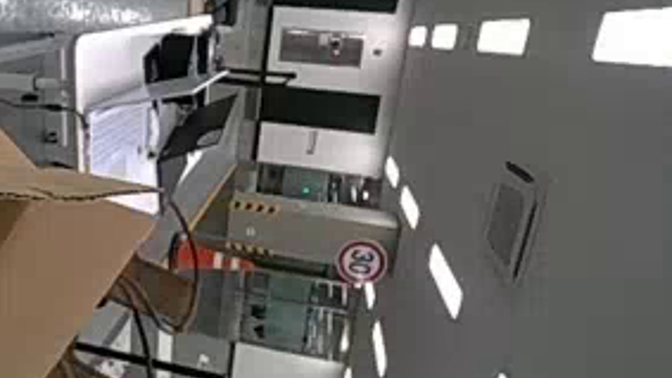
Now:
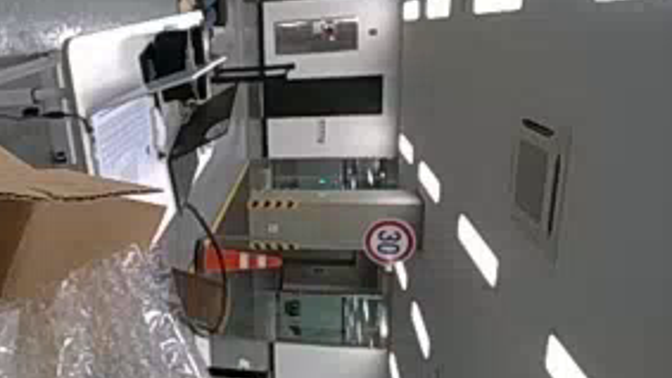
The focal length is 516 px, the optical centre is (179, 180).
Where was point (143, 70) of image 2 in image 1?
[146, 70]
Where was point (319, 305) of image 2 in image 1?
[285, 311]
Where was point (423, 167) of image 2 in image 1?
[406, 192]
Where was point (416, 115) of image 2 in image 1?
[407, 141]
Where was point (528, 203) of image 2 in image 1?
[499, 244]
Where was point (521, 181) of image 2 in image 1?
[496, 222]
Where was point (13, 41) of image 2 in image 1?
[20, 17]
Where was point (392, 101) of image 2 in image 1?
[386, 123]
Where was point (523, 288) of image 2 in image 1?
[484, 325]
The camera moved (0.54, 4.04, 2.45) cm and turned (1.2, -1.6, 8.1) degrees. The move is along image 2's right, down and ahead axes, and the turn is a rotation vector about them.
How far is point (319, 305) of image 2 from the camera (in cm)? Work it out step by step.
In image 1: (285, 311)
Lens distortion: small
Without the rotation = (285, 311) rotated by (-1.2, 1.6, -8.1) degrees = (319, 306)
Shift in y = 306 − 305 = 1 px, too small to triangulate
Estimated depth ≈ 1099.4 cm
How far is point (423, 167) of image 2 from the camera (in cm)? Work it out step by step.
In image 1: (406, 192)
Lens distortion: small
Without the rotation = (406, 192) rotated by (-1.2, 1.6, -8.1) degrees = (424, 169)
Shift in y = 169 − 167 = 2 px, too small to triangulate
Estimated depth ≈ 727.3 cm
